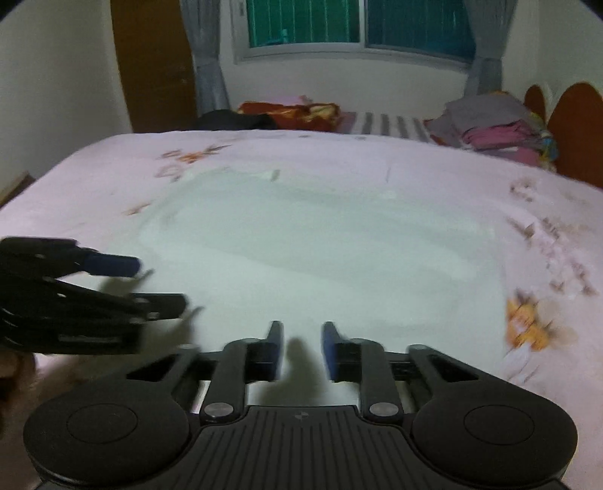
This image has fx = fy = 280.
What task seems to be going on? Spreading or folding a cloth
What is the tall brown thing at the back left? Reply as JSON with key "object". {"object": "door"}
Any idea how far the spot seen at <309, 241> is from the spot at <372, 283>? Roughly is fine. around 0.07m
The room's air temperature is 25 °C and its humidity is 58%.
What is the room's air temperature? 25 °C
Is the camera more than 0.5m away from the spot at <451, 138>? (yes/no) yes
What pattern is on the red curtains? The curtains are grey and look plain.
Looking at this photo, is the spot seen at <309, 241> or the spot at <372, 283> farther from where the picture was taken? the spot seen at <309, 241>
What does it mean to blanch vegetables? Boil briefly, then cool in ice water
